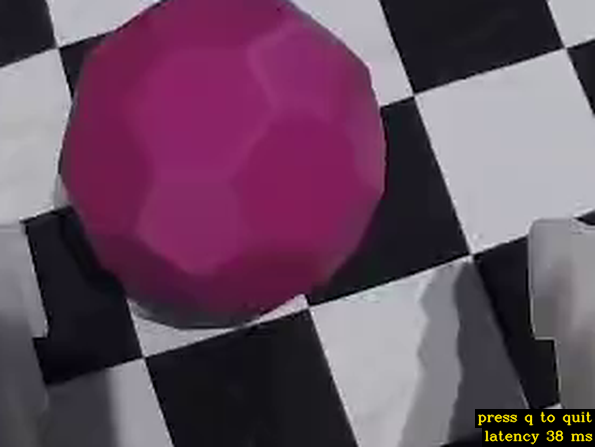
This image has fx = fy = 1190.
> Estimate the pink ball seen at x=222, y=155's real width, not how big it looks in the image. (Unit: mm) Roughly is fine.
I'd put it at 32 millimeters.
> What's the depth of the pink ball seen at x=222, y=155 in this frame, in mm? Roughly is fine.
I'd say 106 millimeters.
